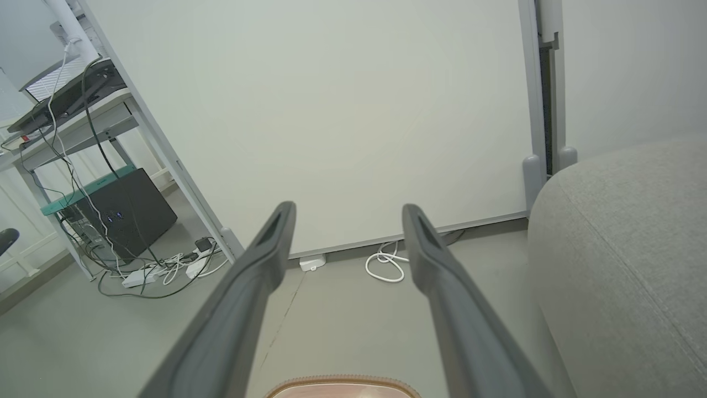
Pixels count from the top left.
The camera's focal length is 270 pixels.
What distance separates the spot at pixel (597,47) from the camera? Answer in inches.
20.3 inches
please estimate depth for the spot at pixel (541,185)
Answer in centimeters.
68.3 centimeters
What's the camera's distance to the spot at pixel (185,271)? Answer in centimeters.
131.1 centimeters
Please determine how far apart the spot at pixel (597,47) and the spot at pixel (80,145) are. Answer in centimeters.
179.5 centimeters
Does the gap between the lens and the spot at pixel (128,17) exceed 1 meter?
no
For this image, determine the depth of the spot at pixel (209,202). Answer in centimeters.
90.4 centimeters
